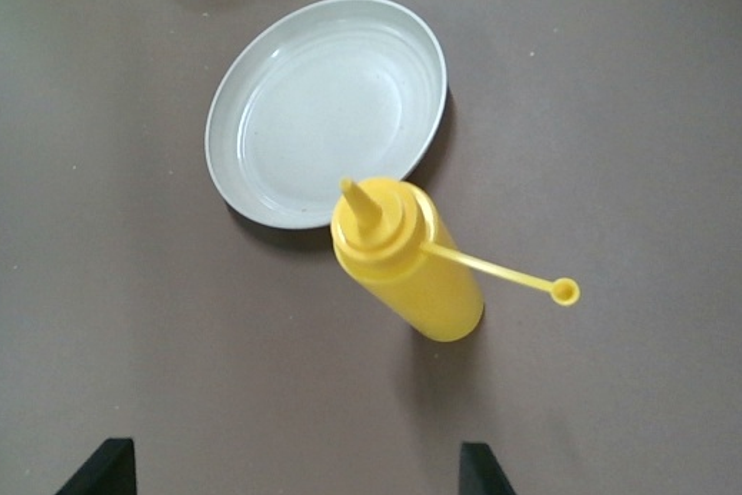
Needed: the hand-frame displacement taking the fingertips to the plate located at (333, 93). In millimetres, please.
Right: 9 mm; up: 153 mm; forward: 296 mm

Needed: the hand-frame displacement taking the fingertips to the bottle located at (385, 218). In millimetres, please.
Right: 30 mm; up: 66 mm; forward: 64 mm

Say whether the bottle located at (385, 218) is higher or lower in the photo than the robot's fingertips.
Higher

